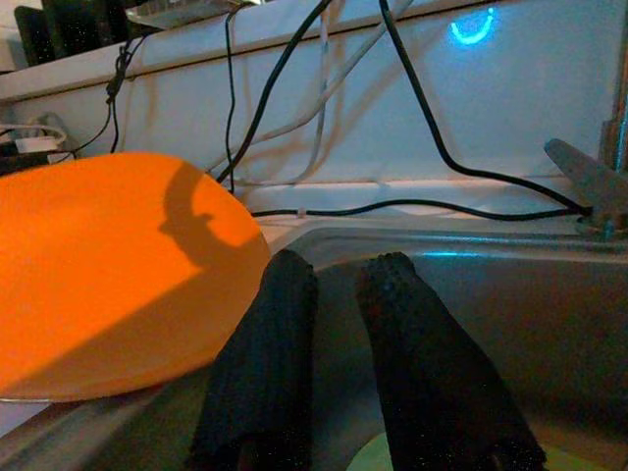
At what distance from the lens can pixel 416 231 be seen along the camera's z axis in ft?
1.23

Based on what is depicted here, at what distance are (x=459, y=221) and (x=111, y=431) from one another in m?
0.34

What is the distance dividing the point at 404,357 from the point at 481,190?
0.36m

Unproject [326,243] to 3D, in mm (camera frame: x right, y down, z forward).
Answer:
(14, 11, 381)

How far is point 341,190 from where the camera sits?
1.513ft

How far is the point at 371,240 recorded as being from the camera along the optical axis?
1.238 ft

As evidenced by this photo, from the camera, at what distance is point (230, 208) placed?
32.3 cm

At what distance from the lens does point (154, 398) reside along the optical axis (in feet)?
0.64

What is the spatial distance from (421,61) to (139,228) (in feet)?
0.98

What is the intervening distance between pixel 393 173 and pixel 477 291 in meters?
0.17

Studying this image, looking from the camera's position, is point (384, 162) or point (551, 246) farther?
point (384, 162)

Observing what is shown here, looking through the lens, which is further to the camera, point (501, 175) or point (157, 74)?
point (157, 74)

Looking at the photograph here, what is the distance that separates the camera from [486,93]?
1.189ft

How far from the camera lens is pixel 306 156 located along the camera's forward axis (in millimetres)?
471

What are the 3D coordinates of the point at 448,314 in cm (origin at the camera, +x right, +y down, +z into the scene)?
(2.7, 1.6, 7.6)

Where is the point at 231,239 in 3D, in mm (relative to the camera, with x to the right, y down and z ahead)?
(-62, 6, 300)

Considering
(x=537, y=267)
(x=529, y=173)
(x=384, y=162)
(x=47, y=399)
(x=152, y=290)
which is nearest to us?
(x=47, y=399)

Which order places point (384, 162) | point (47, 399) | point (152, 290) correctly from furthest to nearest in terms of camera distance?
point (384, 162) > point (152, 290) > point (47, 399)

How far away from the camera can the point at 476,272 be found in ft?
1.08

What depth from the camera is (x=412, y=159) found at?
421 mm

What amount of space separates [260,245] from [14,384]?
165mm

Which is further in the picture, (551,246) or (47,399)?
(551,246)

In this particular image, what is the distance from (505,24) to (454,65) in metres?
0.05
